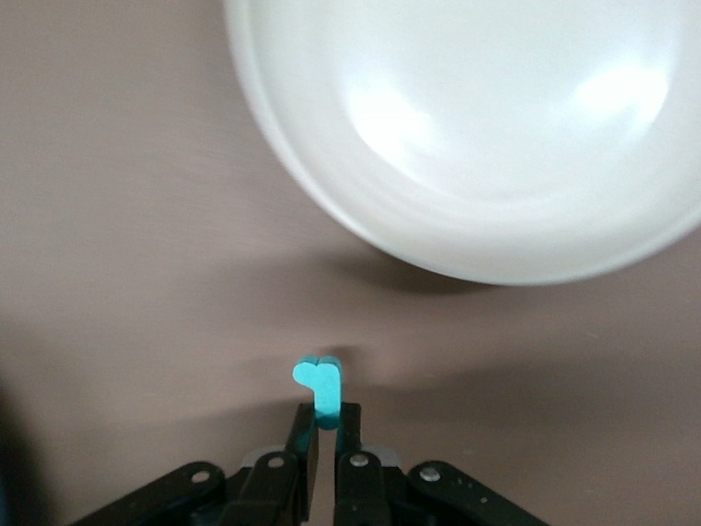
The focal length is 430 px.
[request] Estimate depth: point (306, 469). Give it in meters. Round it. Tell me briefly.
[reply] From where the picture was taken, point (306, 469) is about 0.13 meters away.
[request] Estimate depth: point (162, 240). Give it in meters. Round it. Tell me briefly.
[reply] From where the picture was taken, point (162, 240) is about 0.18 meters away.
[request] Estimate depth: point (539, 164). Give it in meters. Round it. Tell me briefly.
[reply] From where the picture was taken, point (539, 164) is about 0.17 meters away.
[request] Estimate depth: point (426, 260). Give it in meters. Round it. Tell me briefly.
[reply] From where the picture was taken, point (426, 260) is about 0.16 meters away.
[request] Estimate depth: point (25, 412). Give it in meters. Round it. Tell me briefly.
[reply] From where the picture was taken, point (25, 412) is about 0.18 meters away.
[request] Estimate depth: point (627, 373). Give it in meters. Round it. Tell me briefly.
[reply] From where the picture was taken, point (627, 373) is about 0.18 meters away.
